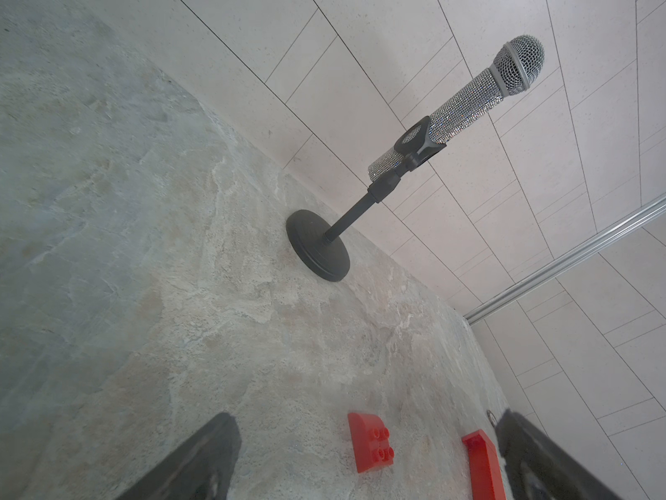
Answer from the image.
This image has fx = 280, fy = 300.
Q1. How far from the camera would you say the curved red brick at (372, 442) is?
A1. Estimated at 24.7 cm.

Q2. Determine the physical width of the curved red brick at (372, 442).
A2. Looks like 3.6 cm.

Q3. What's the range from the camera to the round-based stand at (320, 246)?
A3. 37.0 cm from the camera.

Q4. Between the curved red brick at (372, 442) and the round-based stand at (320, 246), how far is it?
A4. Around 21.9 cm.

